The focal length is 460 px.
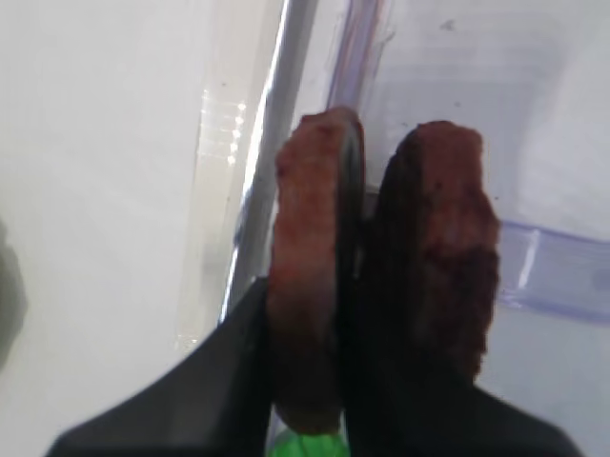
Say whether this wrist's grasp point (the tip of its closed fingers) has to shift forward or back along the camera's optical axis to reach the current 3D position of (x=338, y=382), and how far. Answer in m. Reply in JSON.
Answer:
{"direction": "back", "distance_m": 0.023}

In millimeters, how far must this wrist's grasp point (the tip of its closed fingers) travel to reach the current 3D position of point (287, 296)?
33

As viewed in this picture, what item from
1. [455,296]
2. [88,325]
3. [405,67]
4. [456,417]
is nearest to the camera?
[456,417]

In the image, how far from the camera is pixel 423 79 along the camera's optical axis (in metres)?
0.17

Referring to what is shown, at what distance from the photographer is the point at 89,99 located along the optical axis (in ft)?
0.57

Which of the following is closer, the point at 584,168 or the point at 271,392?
the point at 271,392

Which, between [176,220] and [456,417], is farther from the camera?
[176,220]

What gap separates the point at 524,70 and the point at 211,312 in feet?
0.50

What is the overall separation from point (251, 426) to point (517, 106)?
0.494 ft

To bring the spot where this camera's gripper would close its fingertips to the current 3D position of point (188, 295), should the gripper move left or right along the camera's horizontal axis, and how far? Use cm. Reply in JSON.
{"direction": "left", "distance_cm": 4.8}

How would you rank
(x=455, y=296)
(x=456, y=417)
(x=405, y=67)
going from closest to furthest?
1. (x=456, y=417)
2. (x=455, y=296)
3. (x=405, y=67)

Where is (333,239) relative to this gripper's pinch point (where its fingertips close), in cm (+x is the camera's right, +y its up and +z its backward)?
(0.5, 2.8, 2.7)

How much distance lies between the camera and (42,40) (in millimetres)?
170

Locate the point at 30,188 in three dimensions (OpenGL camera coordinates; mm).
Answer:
(-107, 10, -182)

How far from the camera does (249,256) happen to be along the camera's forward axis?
185mm

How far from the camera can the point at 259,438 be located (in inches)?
3.39

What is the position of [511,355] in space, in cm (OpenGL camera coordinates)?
(8.4, -5.9, -19.4)

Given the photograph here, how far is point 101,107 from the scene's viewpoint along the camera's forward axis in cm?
17.4

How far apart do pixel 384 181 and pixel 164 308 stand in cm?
10.3

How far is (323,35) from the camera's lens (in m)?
0.17

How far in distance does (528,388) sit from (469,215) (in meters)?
0.14

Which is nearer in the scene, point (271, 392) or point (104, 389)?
point (271, 392)

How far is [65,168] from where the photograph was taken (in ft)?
0.59

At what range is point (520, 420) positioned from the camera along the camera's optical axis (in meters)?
0.06

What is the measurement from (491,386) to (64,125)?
200 mm

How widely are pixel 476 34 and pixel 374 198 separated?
6.9cm

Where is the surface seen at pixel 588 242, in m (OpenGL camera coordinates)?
(0.110, -0.011, -0.183)
